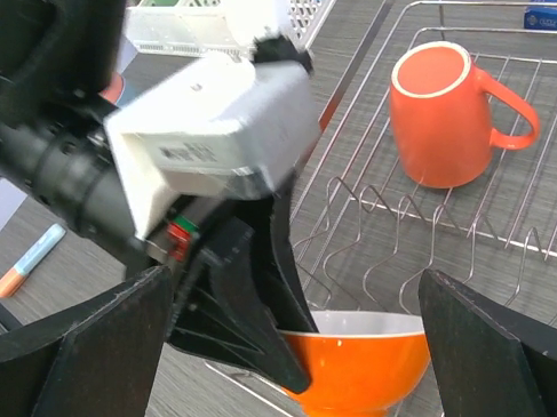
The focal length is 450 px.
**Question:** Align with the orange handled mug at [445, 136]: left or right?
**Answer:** Right.

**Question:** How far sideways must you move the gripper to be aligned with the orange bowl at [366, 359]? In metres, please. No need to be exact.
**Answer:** Right by 0.04 m.

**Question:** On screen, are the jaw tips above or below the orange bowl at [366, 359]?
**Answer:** Above.

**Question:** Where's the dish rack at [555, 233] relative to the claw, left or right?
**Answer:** Right.

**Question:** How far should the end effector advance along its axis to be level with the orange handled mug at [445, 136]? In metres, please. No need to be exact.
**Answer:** 0.19 m.

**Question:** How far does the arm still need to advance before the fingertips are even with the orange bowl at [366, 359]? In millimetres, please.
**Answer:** 14 mm.

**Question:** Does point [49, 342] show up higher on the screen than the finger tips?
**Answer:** No.

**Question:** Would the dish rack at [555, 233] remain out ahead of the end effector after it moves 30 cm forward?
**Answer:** No.

